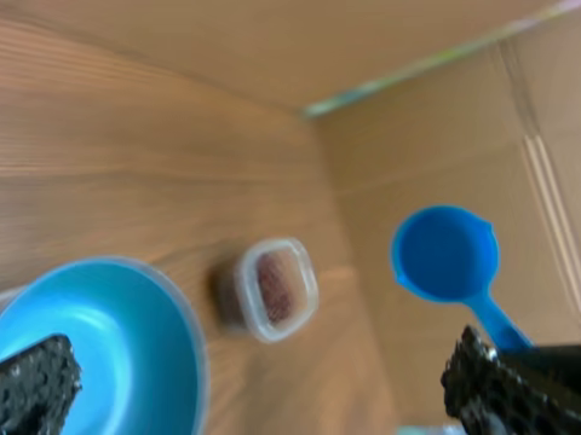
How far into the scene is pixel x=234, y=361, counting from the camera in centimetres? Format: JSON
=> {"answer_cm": 50.1}
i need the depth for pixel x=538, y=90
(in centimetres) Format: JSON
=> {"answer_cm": 80.1}
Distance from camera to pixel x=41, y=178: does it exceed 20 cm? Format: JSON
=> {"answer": true}
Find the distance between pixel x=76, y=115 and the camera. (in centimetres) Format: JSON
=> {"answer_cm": 38.9}
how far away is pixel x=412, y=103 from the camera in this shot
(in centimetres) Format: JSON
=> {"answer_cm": 90.0}
